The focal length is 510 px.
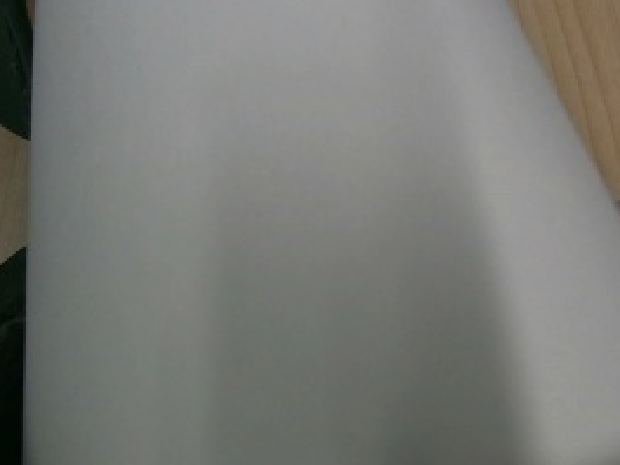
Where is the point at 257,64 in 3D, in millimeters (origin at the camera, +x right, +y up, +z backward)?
(-5, 17, -51)

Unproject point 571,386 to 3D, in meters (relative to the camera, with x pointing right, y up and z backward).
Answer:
(0.024, -0.014, -0.049)

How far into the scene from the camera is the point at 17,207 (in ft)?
0.583

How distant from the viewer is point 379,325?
4.9 centimetres

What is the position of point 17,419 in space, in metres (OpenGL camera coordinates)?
(-0.033, -0.021, -0.056)

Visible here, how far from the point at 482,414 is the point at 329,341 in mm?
15

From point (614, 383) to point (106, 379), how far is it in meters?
0.048

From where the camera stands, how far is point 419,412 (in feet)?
0.159

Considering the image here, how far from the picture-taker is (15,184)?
180mm

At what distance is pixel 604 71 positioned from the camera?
242 mm

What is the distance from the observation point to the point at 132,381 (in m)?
0.047

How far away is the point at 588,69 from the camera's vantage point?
0.242 metres

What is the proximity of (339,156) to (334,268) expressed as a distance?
0.43 inches

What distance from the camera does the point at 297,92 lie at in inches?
2.01

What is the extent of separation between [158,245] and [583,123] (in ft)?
0.759

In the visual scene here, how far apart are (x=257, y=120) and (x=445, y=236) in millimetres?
21

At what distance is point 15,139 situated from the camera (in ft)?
0.609
